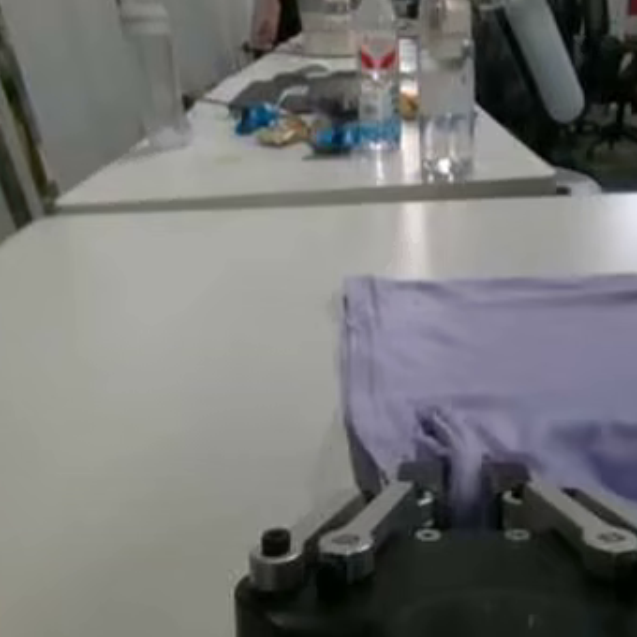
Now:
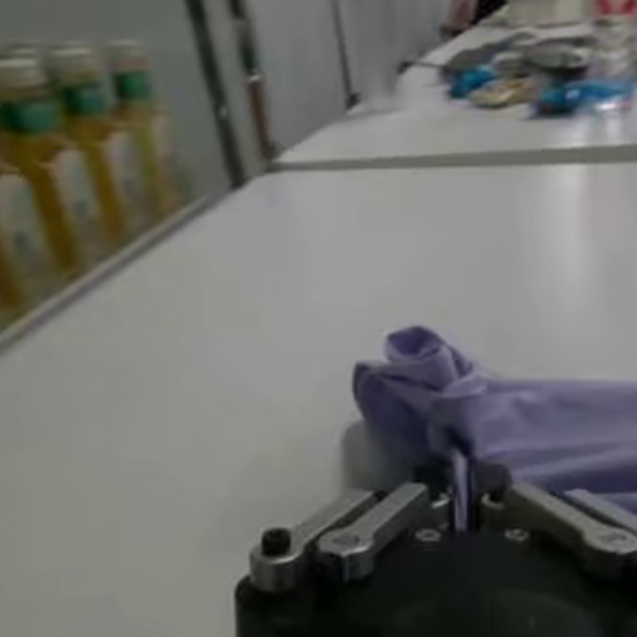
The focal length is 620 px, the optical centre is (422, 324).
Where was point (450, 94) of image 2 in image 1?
[236, 131]
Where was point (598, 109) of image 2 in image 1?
[370, 150]
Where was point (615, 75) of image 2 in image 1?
[381, 120]
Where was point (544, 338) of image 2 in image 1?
[293, 363]
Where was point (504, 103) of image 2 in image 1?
[287, 142]
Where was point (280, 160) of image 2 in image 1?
[61, 201]
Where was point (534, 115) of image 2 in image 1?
[313, 155]
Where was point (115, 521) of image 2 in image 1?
out of view
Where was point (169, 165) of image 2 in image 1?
out of view
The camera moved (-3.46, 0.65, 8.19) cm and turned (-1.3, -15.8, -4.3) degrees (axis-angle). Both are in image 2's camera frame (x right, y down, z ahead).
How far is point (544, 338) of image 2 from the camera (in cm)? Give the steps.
Same point in image 1: (293, 363)
Lens distortion: small
With the camera's turn undone = (293, 363) rotated by (1.3, 15.8, 4.3) degrees = (464, 345)
Shift in x = 464 - 544 = -80 px
Pixels from centre = 464 - 422 = 42 px
Depth = (focal length · move right - pixels from centre · move ahead) / shift = (620 · (-3.46) - 42 · 8.19) / (-80) = (-2145.2 - 343.98) / (-80) = -2489.18 / (-80) = 31.1 cm
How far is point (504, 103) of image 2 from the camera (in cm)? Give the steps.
Same point in image 1: (287, 142)
Lens distortion: small
With the camera's turn undone = (287, 142) rotated by (1.3, 15.8, 4.3) degrees = (474, 127)
Shift in x = 474 - 504 = -30 px
Pixels from centre = 474 - 422 = 52 px
Depth = (focal length · move right - pixels from centre · move ahead) / shift = (620 · (-3.46) - 52 · 8.19) / (-30) = (-2145.2 - 425.88) / (-30) = -2571.08 / (-30) = 85.7 cm
